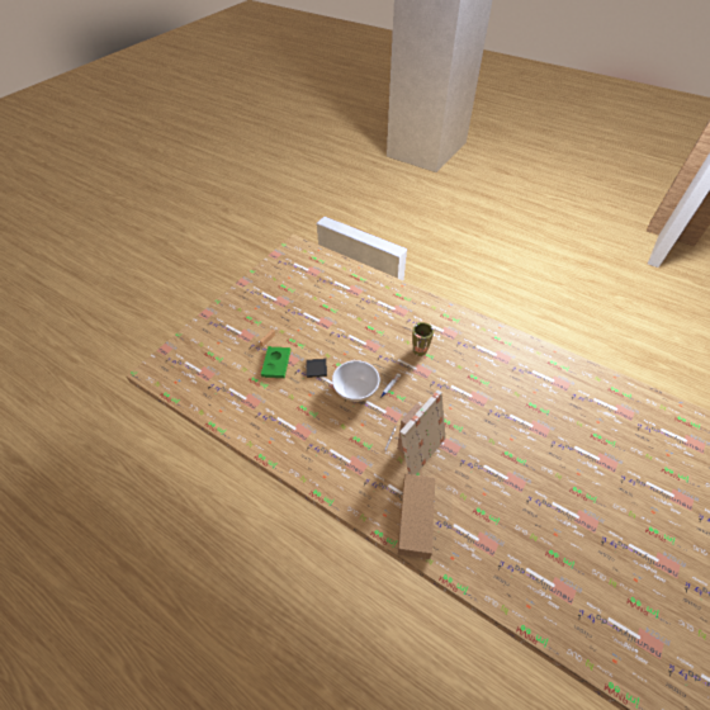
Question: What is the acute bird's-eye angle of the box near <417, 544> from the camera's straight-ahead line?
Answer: about 9°

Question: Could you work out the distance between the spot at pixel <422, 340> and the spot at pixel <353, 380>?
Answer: about 20.5 cm

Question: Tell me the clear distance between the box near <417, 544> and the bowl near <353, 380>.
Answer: about 20.7 cm

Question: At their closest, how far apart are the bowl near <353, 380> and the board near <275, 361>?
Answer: about 13.2 cm

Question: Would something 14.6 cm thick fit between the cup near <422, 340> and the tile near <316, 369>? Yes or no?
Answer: yes

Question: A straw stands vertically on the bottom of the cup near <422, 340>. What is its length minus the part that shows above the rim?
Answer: about 8.1 cm

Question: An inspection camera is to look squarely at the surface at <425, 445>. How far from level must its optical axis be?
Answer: about 13°

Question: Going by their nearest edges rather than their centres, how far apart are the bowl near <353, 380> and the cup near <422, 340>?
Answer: about 12.9 cm

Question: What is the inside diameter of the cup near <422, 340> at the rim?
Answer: about 4.6 cm

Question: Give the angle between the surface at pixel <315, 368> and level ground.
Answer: about 1°

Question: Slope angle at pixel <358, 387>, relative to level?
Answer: about 1°

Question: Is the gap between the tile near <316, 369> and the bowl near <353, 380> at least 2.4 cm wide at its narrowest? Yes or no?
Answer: yes

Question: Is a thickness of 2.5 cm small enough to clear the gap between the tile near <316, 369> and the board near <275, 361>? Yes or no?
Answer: yes

